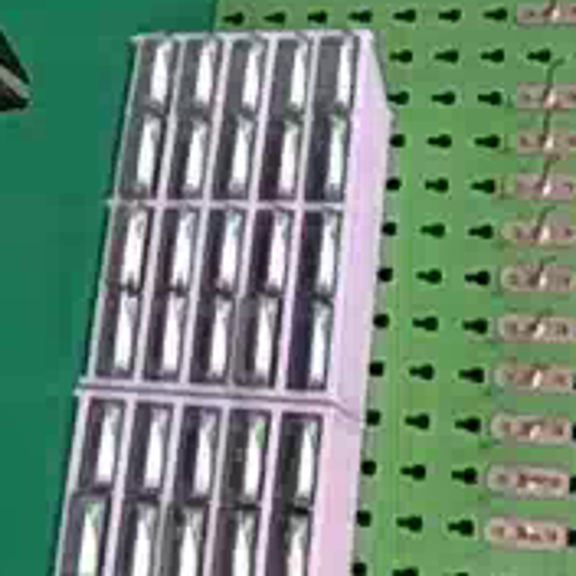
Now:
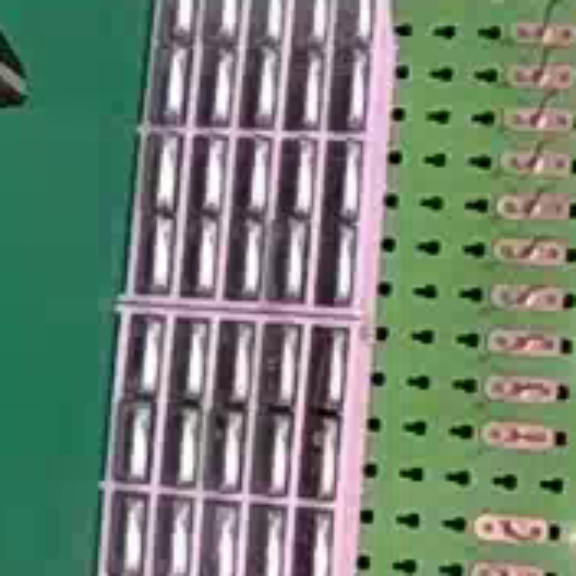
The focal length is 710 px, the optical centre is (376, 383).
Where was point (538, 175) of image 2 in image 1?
[544, 244]
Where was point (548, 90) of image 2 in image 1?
[553, 156]
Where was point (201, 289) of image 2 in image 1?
[164, 371]
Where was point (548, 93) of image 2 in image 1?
[552, 159]
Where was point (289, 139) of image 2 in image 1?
[263, 210]
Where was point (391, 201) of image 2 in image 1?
[384, 274]
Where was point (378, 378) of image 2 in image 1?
[368, 466]
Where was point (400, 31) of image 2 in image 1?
[396, 99]
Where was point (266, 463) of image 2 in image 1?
[227, 566]
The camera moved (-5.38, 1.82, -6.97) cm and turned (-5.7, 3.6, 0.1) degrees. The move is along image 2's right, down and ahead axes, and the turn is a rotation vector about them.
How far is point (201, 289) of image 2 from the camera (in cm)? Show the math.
Same point in image 1: (164, 371)
Lens distortion: small
Corrected for the turn = (164, 371) rotated by (5.7, -3.6, -0.1) degrees = (113, 299)
Disparity in x = 113 − 201 = -88 px
Pixels from centre = 113 − 376 = -263 px
Depth = (focal length × move right − pixels from centre × move ahead) / disparity = (710 × (-5.38) − (-263) × (-6.97)) / (-88) = (-3819.8 − 1833.11) / (-88) = -5652.91 / (-88) = 64.2 cm
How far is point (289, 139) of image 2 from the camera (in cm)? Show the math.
Same point in image 1: (263, 210)
Lens distortion: small
Corrected for the turn = (263, 210) rotated by (5.7, -3.6, -0.1) degrees = (212, 131)
Disparity in x = 212 − 289 = -77 px
Pixels from centre = 212 − 376 = -164 px
Depth = (focal length × move right − pixels from centre × move ahead) / disparity = (710 × (-5.38) − (-164) × (-6.97)) / (-77) = (-3819.8 − 1143.08) / (-77) = -4962.88 / (-77) = 64.5 cm
